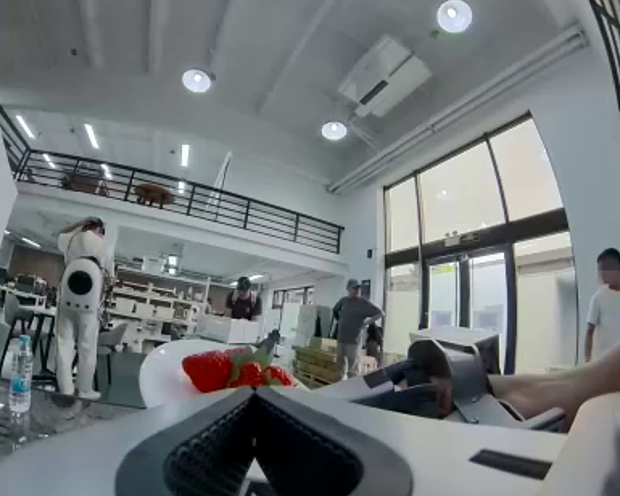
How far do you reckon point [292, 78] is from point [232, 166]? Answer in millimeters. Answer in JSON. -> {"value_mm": 2330}
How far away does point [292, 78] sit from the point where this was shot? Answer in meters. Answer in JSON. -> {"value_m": 4.319}
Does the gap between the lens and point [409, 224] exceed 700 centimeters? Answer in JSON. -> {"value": false}
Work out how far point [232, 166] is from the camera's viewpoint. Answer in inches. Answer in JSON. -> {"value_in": 212.9}
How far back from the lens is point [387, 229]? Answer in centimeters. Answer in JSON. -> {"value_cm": 536.9}
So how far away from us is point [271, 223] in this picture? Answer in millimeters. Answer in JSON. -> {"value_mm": 5376}
